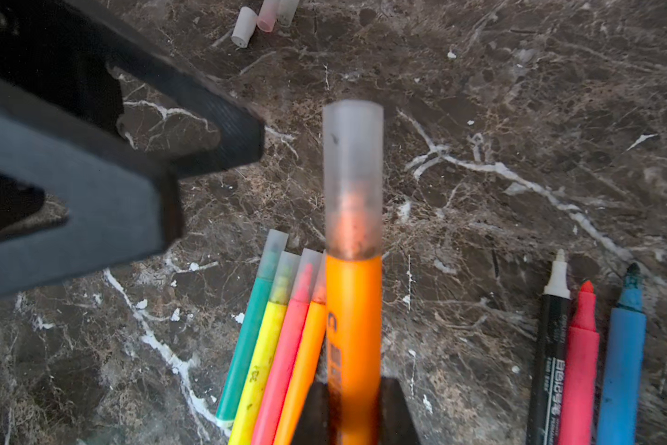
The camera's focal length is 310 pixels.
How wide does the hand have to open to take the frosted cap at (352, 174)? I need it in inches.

About 0.6 in, judging by the image.

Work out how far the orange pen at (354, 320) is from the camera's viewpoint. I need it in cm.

Approximately 7.9 cm.

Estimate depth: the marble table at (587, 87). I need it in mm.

I'd say 212 mm.

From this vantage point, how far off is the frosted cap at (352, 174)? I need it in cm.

Estimated at 7.5 cm.

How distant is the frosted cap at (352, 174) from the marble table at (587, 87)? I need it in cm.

My estimate is 22.1 cm.

